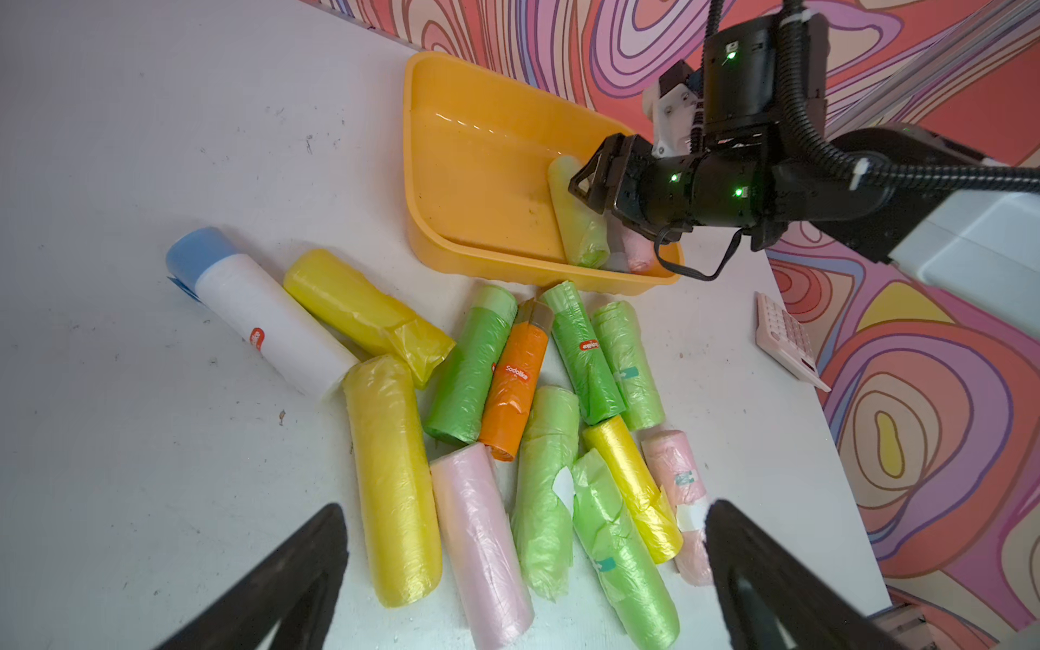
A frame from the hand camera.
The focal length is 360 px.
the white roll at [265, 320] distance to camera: 26.4 centimetres.
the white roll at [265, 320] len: 14.8 centimetres.
